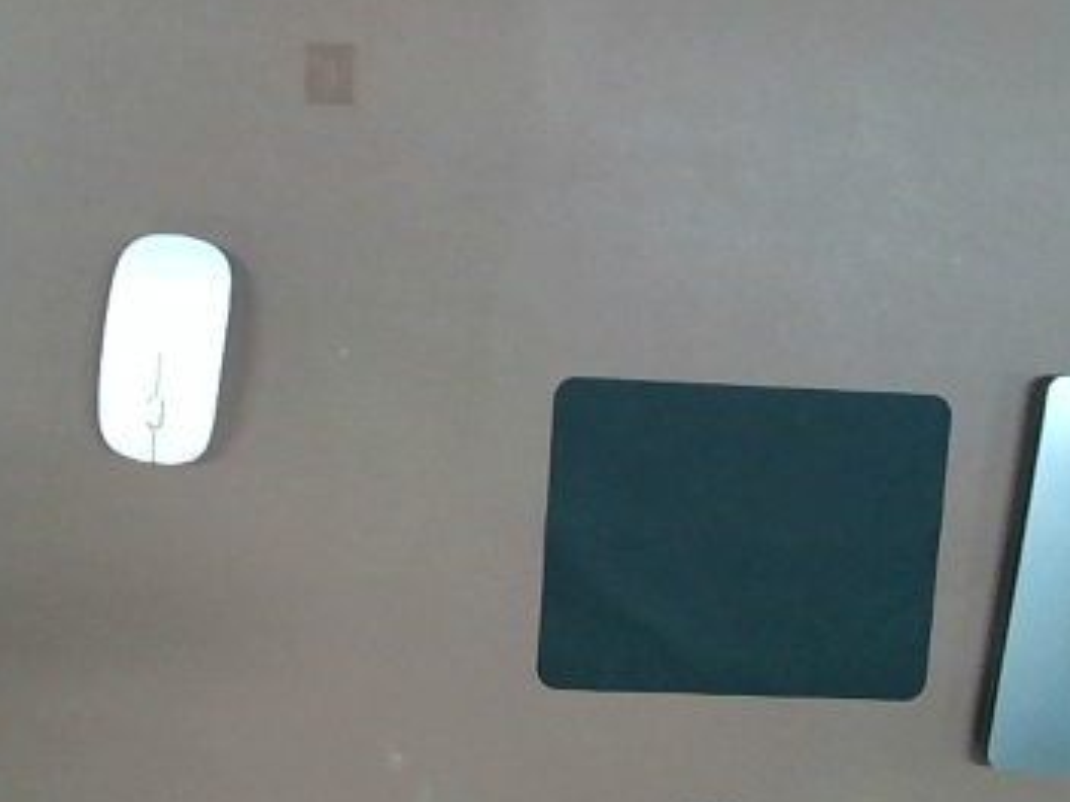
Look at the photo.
- Estimate the width of the mouse: is it above 2.5 cm?
[a] Yes
[b] No
- [a] Yes
- Horizontal centring check: should the mouse move left or right, with the camera held still?
[a] left
[b] right
- [b] right
